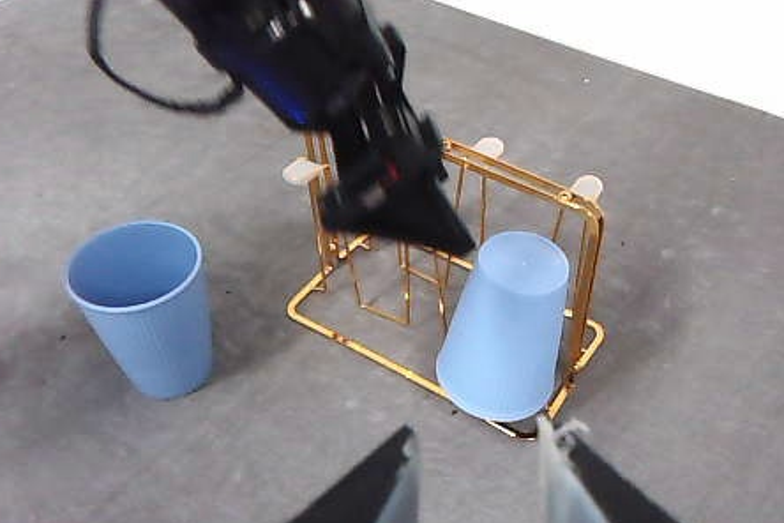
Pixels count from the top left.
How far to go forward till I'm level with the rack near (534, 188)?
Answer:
13.9 inches
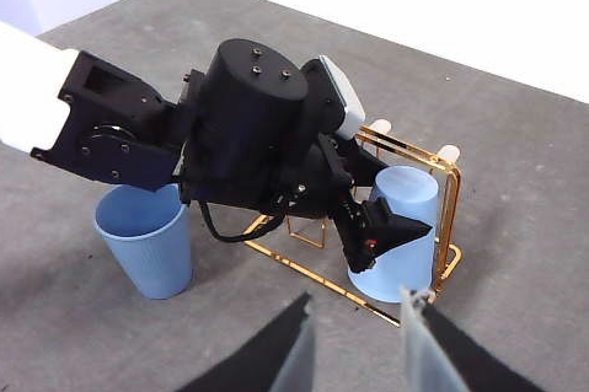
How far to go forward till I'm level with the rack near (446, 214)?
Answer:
14.4 inches
